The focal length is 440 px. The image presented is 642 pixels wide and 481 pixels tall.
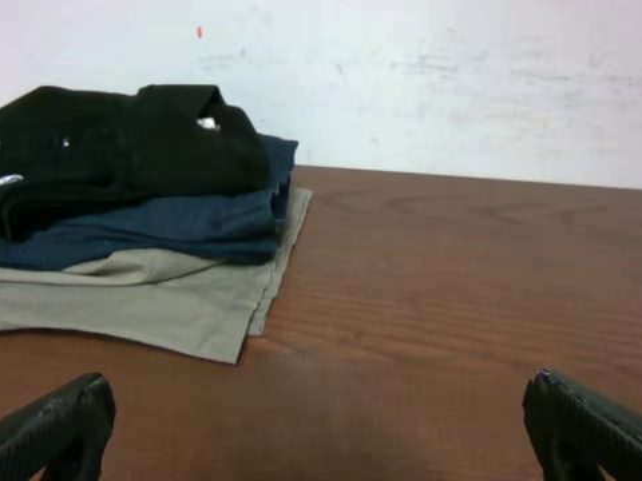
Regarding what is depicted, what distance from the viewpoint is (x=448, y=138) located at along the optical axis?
57.6 cm

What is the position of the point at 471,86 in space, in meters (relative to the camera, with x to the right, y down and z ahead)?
(0.187, -0.192, 0.538)

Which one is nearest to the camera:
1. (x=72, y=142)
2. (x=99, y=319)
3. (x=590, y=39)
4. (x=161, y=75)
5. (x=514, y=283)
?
(x=99, y=319)

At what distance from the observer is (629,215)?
0.527 meters

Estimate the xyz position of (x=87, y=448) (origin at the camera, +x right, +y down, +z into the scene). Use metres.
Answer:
(-0.046, 0.041, 0.084)

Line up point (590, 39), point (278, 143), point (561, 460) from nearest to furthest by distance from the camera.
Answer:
point (561, 460)
point (278, 143)
point (590, 39)

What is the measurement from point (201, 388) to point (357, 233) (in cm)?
23.8

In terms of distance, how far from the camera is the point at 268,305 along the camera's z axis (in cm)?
35.7

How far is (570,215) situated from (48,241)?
54.3cm

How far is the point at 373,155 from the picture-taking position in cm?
59.7

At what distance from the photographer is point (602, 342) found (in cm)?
33.9

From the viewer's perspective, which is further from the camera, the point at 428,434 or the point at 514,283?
the point at 514,283

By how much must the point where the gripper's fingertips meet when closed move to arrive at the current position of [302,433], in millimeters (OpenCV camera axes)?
(-10, 83, 168)

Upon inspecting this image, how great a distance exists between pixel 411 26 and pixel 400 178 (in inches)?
7.36

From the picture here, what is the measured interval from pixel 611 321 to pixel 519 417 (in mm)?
150

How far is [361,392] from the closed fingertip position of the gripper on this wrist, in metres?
0.209

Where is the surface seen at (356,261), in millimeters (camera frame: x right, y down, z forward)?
(34, 20, 420)

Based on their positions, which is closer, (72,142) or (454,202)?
(72,142)

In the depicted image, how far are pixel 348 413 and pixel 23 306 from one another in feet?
0.816

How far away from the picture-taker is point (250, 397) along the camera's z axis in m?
0.282

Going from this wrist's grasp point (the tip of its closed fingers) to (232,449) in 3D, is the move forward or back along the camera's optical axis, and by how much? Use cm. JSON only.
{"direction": "forward", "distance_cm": 15.6}

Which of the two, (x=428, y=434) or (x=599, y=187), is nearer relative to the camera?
(x=428, y=434)

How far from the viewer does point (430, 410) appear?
0.917 feet

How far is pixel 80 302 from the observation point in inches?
12.72

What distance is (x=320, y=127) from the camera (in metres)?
0.583

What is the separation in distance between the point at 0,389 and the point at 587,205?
62.5 cm

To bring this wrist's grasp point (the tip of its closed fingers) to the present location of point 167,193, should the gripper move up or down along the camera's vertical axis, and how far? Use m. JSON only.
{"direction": "up", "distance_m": 0.074}
